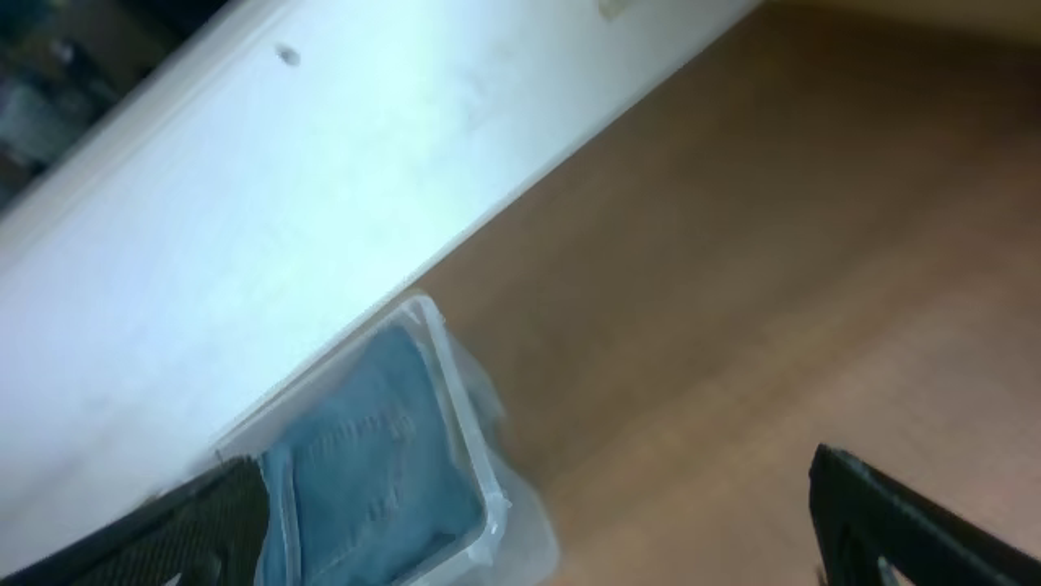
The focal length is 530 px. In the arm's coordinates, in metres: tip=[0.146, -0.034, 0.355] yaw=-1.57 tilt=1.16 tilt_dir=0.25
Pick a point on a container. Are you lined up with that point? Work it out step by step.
Container: pixel (496, 547)
Spot straight below the gripper: below the image
Error right in the image ≈ -0.156 m
Error up in the image ≈ 0.055 m
Image right, in the arm's axes = (cos(yaw), sin(yaw)) = (cos(-1.57), sin(-1.57)) = (0.001, -1.000)
Image up, in the arm's axes = (-sin(yaw), cos(yaw)) = (1.000, 0.001)
Move = error right × image right + error up × image up = -0.156 × (0.001, -1.000) + 0.055 × (1.000, 0.001) = (0.055, 0.156) m
Target = tip + move = (0.146, -0.034) + (0.055, 0.156) = (0.201, 0.122) m
Distance to move = √(0.055² + 0.156²) = 0.165 m
Lined up (within 0.02 m)? 0.165 ≥ 0.02, so no
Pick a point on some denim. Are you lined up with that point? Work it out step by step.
Denim: pixel (370, 490)
Spot straight below the gripper: below the image
Error right in the image ≈ -0.290 m
Error up in the image ≈ 0.114 m
Image right, in the arm's axes = (cos(yaw), sin(yaw)) = (cos(-1.57), sin(-1.57)) = (0.001, -1.000)
Image up, in the arm's axes = (-sin(yaw), cos(yaw)) = (1.000, 0.001)
Move = error right × image right + error up × image up = -0.290 × (0.001, -1.000) + 0.114 × (1.000, 0.001) = (0.114, 0.290) m
Target = tip + move = (0.146, -0.034) + (0.114, 0.290) = (0.260, 0.256) m
Distance to move = √(0.114² + 0.290²) = 0.312 m
Lined up (within 0.02 m)? 0.312 ≥ 0.02, so no
